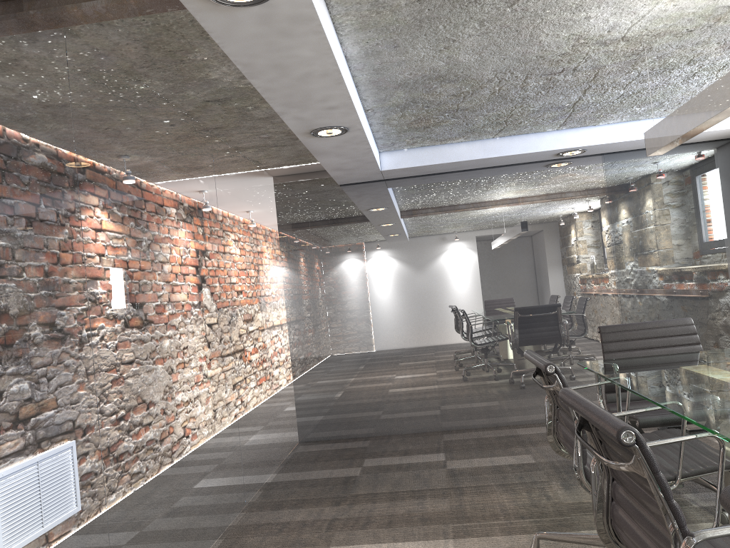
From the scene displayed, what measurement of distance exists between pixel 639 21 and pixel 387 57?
107 centimetres

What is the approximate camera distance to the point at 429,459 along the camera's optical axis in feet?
13.7

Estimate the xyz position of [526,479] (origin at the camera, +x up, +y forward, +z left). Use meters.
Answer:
(-1.15, 3.55, -0.91)

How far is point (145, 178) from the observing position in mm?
2707

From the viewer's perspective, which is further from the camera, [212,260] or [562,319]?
[562,319]

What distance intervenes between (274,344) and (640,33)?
3055 mm

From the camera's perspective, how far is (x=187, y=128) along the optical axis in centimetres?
329

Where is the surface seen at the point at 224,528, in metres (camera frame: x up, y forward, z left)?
(-1.29, 3.21, 0.71)

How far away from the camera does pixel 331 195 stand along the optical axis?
16.7 feet

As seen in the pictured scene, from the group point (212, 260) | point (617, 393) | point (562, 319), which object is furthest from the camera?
point (562, 319)

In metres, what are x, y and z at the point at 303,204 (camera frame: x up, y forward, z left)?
(0.56, 5.10, 0.50)

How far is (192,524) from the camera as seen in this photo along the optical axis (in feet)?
9.25

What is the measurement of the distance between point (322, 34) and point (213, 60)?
0.68m

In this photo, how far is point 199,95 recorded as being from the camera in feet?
9.90

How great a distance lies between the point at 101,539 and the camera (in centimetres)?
208

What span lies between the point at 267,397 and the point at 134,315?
1939 mm

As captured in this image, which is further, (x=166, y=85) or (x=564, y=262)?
(x=564, y=262)

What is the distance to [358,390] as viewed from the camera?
5024 millimetres

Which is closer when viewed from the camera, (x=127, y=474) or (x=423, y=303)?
(x=127, y=474)

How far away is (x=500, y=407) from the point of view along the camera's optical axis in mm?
4911

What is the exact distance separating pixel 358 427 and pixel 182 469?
7.85 ft

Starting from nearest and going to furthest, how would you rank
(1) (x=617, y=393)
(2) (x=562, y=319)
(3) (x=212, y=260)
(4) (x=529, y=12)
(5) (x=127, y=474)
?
(5) (x=127, y=474), (4) (x=529, y=12), (1) (x=617, y=393), (3) (x=212, y=260), (2) (x=562, y=319)

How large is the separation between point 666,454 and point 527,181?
303cm
